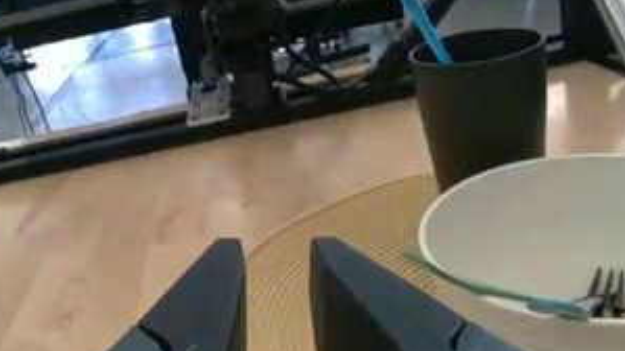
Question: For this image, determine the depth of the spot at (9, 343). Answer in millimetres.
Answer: Maybe 446 millimeters.

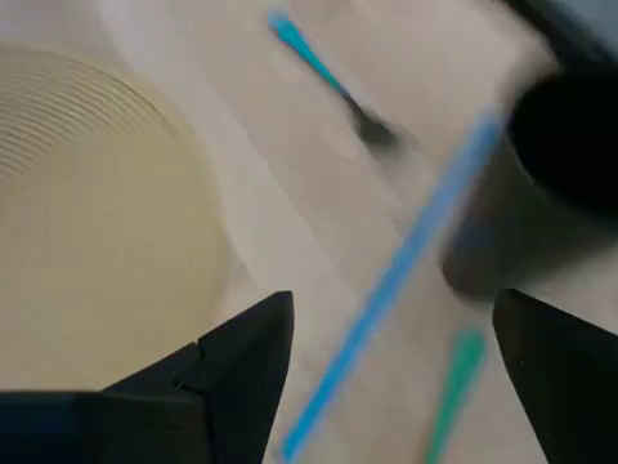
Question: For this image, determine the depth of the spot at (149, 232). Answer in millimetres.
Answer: Maybe 267 millimeters.

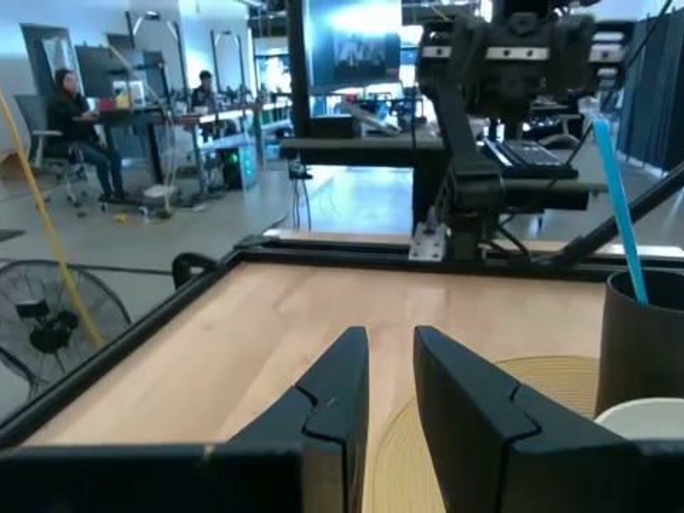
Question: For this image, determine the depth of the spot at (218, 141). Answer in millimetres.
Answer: Maybe 4983 millimeters.

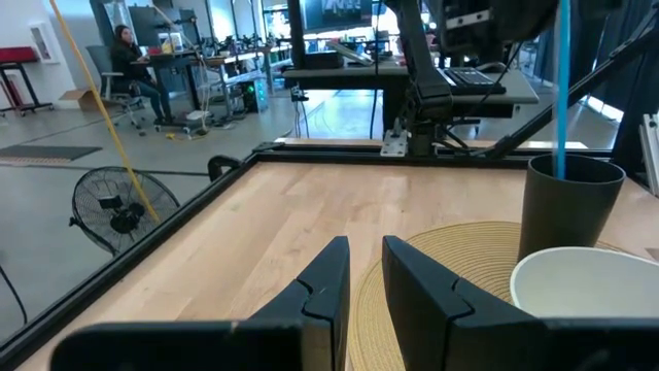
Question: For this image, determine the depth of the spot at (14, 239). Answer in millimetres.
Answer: Maybe 2177 millimeters.

